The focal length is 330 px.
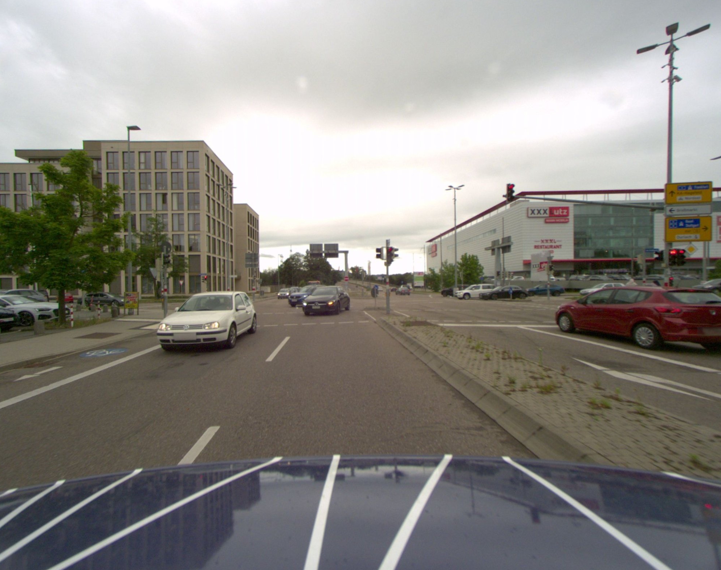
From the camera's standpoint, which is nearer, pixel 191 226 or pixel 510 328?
pixel 510 328

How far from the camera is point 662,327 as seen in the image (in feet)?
25.4

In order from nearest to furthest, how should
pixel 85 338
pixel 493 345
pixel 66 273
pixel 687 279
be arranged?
pixel 493 345, pixel 85 338, pixel 66 273, pixel 687 279

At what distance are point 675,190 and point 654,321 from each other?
13328 mm

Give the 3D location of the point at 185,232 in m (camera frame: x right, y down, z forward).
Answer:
(-29.87, -8.82, 53.86)

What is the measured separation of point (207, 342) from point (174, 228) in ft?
183

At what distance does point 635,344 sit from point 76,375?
1241cm

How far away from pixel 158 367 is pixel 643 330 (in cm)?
1104

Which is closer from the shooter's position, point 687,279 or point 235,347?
point 235,347

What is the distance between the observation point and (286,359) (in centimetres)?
724

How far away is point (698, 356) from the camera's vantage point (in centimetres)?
798

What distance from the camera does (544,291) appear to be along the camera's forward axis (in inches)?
1689

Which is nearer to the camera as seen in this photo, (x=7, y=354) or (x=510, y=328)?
(x=7, y=354)

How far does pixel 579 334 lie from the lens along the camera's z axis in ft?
36.2

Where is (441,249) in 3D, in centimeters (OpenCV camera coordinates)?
(1512, -668, 6493)

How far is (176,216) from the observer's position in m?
54.3

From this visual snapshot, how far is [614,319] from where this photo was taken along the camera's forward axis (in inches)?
352

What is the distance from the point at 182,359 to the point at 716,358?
12.0 meters

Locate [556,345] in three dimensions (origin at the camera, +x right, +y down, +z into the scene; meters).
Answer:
(5.02, 1.57, 8.96)

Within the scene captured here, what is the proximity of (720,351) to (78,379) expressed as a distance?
13.6m

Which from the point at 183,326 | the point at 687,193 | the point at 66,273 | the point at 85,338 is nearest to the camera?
the point at 183,326

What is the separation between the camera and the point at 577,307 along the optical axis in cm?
1032

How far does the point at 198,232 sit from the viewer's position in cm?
5415
